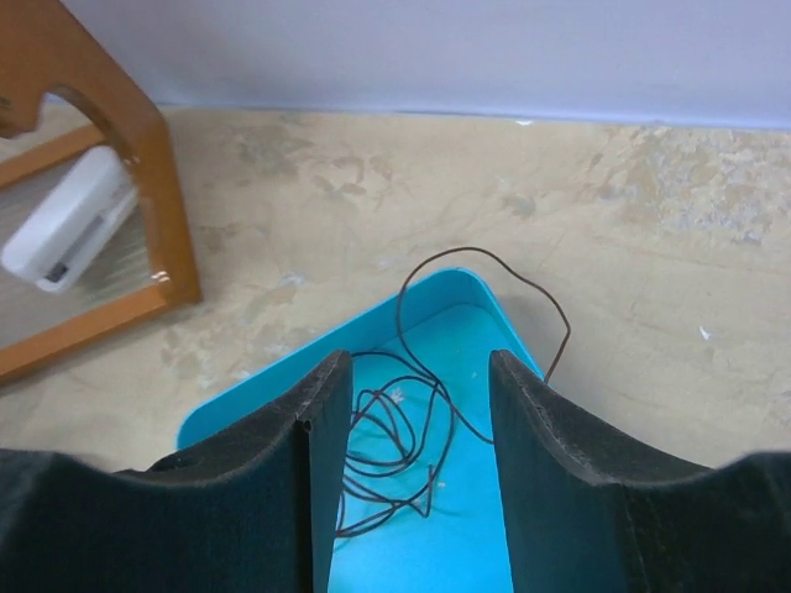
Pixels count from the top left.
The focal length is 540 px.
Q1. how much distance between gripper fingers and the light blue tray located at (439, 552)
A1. Around 0.182m, I'd say.

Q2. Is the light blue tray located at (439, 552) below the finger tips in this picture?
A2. Yes.

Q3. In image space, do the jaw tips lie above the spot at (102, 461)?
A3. Yes.

